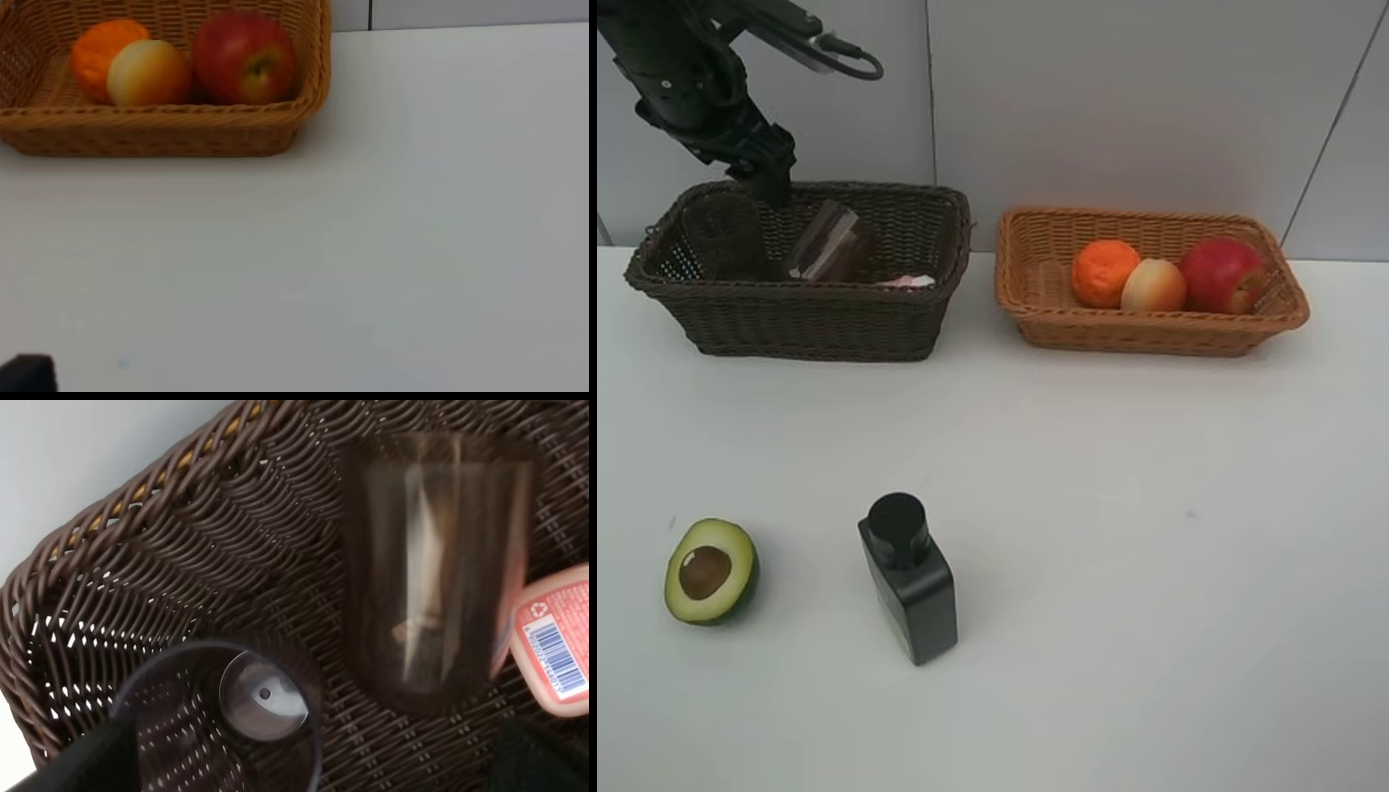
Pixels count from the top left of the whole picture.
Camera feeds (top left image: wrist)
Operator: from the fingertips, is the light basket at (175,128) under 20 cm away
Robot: no
